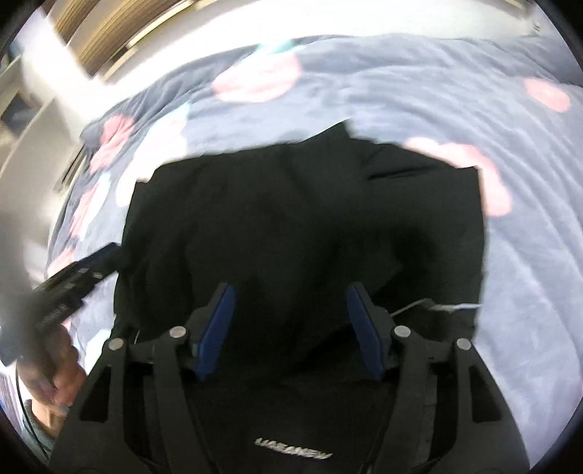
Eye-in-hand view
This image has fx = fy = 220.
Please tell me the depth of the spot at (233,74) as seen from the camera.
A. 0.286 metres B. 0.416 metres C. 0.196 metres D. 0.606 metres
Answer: B
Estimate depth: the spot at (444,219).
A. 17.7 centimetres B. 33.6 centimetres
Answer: A
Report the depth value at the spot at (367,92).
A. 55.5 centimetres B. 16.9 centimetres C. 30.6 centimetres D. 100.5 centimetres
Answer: C
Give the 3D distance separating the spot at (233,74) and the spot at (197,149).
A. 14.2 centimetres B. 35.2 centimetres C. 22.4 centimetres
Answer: C
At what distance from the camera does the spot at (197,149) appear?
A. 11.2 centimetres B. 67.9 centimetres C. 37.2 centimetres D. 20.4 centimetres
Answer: C
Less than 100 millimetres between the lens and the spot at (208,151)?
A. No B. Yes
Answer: A
